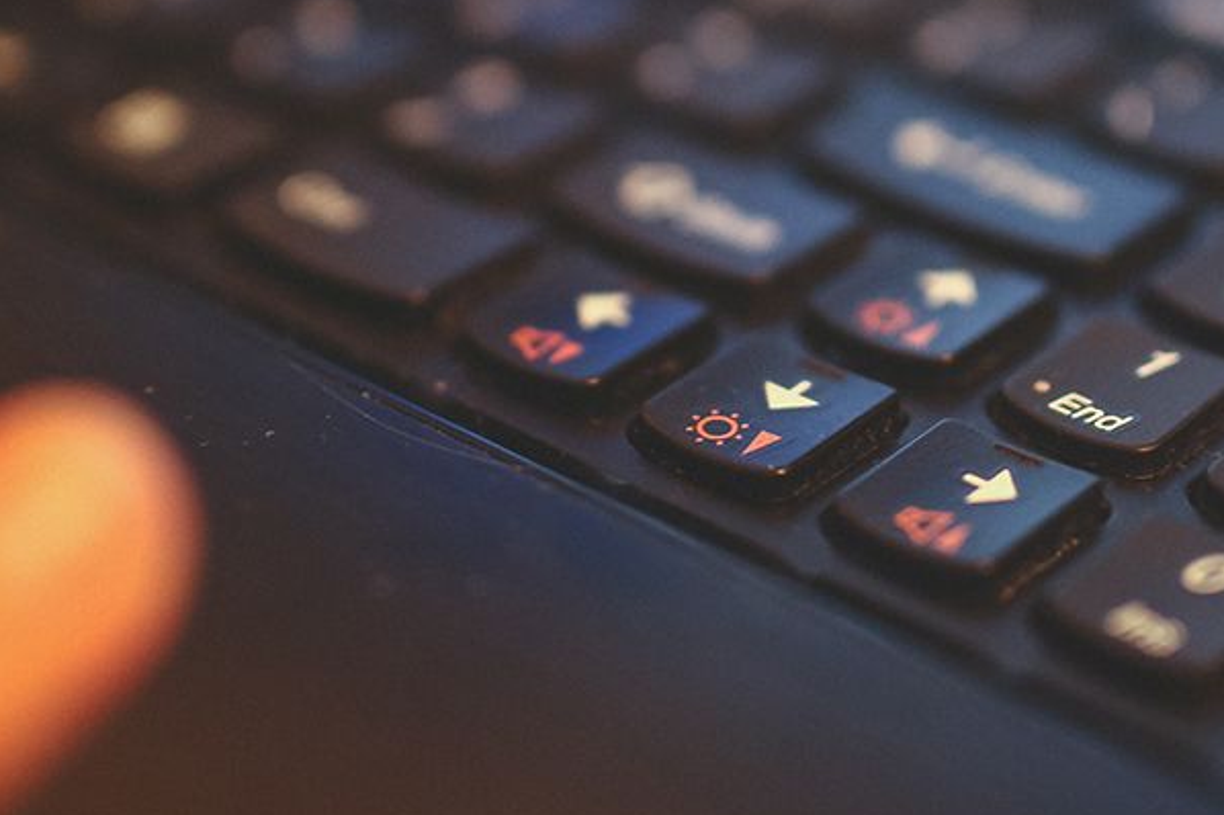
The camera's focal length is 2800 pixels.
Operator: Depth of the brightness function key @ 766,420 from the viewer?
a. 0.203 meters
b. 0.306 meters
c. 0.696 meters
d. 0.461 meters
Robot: a. 0.203 meters
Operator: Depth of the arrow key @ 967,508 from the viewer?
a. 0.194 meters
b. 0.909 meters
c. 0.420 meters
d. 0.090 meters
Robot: a. 0.194 meters
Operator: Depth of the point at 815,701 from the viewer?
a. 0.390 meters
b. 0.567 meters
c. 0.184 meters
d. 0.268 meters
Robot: c. 0.184 meters
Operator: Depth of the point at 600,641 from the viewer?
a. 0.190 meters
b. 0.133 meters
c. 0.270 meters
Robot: a. 0.190 meters
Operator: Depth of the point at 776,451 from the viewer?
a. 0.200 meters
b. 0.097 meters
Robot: a. 0.200 meters
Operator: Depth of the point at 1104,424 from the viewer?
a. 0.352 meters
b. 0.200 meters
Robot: b. 0.200 meters
